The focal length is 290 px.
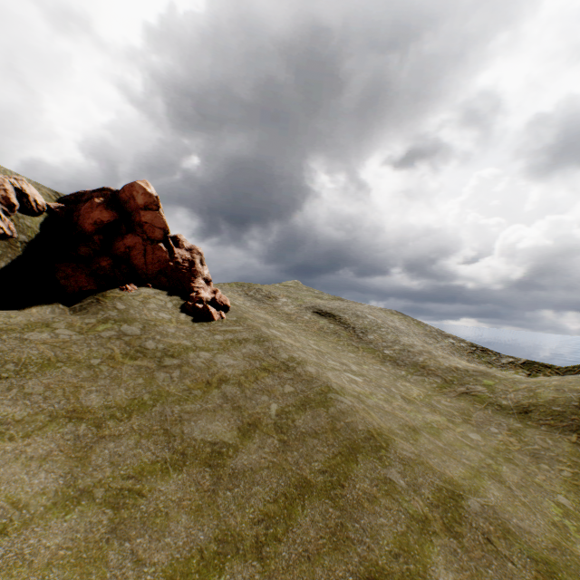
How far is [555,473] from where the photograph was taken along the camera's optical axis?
16.0m

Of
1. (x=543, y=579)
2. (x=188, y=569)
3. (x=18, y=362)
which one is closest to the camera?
(x=188, y=569)

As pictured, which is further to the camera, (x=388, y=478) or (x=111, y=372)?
(x=111, y=372)

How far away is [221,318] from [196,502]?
13.2 metres

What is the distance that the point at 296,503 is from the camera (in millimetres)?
9742

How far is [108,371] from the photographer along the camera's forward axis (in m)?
13.2

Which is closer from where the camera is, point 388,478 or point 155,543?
point 155,543

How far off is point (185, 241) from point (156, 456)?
19.3 meters

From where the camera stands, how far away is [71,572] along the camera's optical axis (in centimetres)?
671

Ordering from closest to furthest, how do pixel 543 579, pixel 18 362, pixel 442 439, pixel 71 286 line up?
pixel 543 579 < pixel 18 362 < pixel 442 439 < pixel 71 286

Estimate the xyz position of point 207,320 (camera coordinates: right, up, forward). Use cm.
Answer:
(-584, -214, 2042)

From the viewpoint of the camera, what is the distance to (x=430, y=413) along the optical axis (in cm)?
2003

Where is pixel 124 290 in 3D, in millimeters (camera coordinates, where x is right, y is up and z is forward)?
(-11424, -31, 20031)

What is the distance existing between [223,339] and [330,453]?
9.52 metres

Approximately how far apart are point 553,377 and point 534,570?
23.8 meters

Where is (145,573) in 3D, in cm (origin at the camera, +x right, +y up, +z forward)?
(-357, -700, 717)

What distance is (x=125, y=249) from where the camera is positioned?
70.1 ft

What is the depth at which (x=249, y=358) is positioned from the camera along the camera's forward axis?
17.2 m

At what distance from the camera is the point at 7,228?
57.5 feet

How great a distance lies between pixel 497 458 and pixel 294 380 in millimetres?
12199

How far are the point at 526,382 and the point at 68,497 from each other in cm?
3273

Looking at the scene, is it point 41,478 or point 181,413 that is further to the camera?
point 181,413

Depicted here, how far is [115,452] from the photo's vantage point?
9867 millimetres
